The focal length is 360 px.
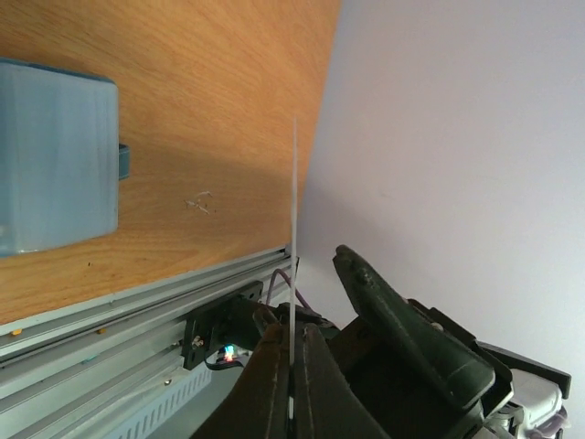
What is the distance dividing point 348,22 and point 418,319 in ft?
2.412

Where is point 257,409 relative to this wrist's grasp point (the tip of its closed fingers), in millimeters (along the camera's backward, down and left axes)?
(39, -3, 6)

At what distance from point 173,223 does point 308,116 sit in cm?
38.9

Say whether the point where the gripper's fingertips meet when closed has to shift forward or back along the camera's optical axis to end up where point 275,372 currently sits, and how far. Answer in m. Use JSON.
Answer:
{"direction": "back", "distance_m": 0.027}

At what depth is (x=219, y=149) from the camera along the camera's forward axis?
386 millimetres

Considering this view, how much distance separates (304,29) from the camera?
542mm

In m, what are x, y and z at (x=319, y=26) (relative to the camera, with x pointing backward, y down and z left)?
(-0.602, -0.321, -0.051)

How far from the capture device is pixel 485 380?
136 mm

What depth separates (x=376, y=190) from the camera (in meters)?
0.709

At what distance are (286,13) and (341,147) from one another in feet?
1.007

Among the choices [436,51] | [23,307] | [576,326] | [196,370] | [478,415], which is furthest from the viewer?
[436,51]

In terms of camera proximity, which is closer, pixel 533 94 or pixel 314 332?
pixel 314 332

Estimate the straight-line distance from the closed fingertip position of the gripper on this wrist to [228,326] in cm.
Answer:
39.0

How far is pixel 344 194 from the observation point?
0.729 metres

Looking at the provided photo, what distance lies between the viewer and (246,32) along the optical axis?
38.6 centimetres

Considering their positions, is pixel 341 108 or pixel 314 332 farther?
pixel 341 108

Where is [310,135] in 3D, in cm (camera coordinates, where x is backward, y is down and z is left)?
(-68.2, -15.4, -3.9)

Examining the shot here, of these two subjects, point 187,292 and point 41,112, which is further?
point 187,292

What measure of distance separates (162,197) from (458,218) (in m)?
0.545

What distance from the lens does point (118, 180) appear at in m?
0.243

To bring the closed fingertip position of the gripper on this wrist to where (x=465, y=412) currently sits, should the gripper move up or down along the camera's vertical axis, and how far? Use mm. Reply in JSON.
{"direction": "down", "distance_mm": 41}

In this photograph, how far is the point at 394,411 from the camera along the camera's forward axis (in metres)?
0.147

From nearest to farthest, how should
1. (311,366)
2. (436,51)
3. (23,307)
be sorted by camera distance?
(311,366)
(23,307)
(436,51)

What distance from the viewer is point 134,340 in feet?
1.050

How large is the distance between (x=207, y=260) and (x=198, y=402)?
0.197 meters

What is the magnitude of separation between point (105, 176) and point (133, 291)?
0.401 ft

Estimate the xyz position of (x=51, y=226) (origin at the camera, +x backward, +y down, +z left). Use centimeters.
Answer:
(-20.2, 0.5, 13.5)
